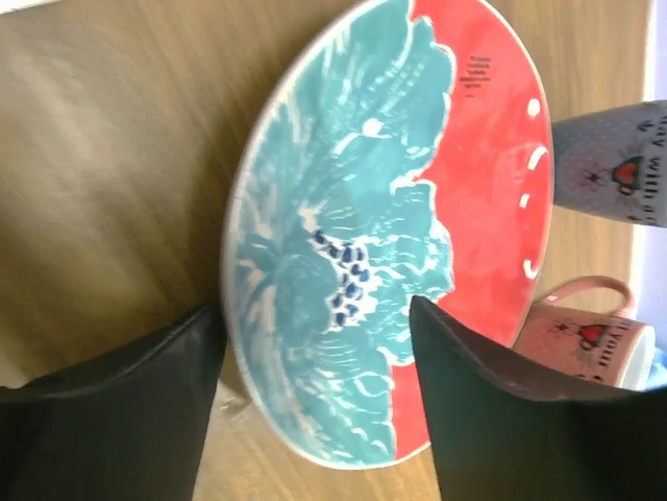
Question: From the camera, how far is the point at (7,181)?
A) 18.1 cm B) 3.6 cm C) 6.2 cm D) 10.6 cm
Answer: D

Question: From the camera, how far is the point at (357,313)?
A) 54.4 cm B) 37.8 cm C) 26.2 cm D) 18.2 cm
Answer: D

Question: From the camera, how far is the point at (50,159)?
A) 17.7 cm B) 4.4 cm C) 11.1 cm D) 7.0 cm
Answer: C

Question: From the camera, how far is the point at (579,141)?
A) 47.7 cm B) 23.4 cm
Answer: B

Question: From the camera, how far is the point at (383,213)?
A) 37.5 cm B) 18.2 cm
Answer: B

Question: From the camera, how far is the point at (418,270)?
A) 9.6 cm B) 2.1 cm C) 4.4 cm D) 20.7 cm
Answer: D

